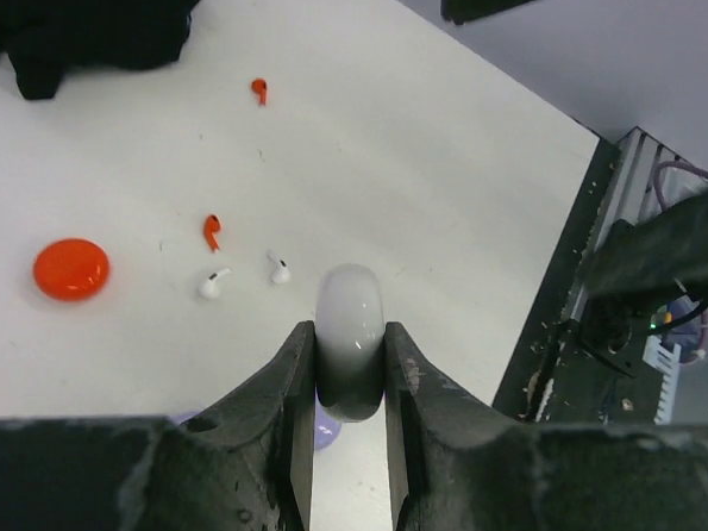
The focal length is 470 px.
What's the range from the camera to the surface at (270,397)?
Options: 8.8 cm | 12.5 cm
8.8 cm
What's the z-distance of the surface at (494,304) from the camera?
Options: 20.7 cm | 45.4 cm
45.4 cm
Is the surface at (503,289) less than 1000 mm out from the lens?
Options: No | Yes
Yes
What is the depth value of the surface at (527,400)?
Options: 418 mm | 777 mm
418 mm
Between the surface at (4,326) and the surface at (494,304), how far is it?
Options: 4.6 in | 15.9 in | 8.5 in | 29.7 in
15.9 in
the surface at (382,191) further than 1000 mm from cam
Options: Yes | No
No
